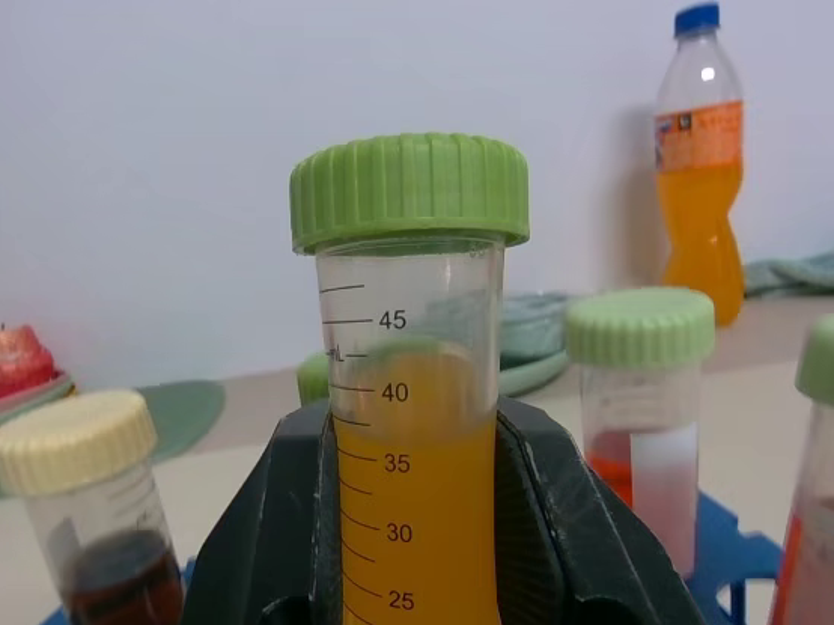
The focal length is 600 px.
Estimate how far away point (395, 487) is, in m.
0.082
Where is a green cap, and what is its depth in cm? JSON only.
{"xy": [410, 181], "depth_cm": 7.2}
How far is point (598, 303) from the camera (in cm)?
15.4
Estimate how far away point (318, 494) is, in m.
0.070
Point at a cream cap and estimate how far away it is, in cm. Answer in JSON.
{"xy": [73, 443], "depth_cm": 13.0}
